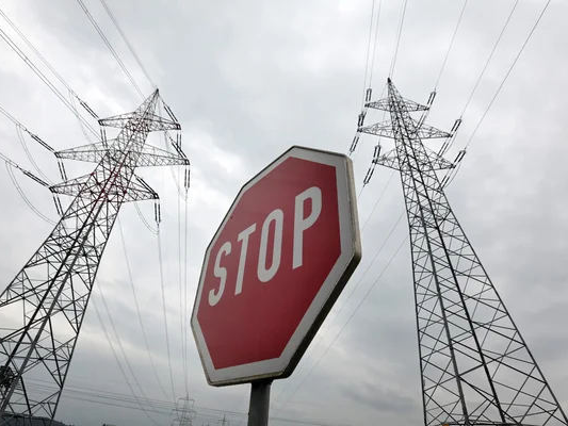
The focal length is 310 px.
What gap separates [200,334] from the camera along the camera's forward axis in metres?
1.23

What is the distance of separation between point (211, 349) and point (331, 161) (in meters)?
0.82

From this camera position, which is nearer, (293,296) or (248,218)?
(293,296)

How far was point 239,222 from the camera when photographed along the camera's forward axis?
144cm

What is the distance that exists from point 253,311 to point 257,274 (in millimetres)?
136

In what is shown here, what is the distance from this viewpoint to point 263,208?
131 centimetres

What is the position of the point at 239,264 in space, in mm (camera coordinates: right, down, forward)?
(-185, 214, 1264)

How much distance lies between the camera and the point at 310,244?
952mm

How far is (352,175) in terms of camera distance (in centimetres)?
103

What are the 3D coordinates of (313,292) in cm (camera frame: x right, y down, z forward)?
(8, 22, 84)

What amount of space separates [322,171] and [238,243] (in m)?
0.50

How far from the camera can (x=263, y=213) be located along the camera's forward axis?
1.28 m

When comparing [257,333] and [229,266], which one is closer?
[257,333]

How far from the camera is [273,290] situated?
39.4 inches

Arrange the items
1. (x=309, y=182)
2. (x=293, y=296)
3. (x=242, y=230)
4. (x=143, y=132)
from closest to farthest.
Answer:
1. (x=293, y=296)
2. (x=309, y=182)
3. (x=242, y=230)
4. (x=143, y=132)

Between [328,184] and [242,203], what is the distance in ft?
1.90

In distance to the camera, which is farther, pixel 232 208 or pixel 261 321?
pixel 232 208

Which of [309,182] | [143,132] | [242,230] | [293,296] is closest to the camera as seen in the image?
[293,296]

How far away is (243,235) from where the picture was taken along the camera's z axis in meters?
1.34

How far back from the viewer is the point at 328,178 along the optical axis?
1.07 meters

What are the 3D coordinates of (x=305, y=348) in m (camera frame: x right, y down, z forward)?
(0.06, 0.36, 0.81)

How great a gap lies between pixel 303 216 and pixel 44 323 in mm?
10880

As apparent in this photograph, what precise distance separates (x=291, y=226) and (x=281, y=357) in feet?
1.42
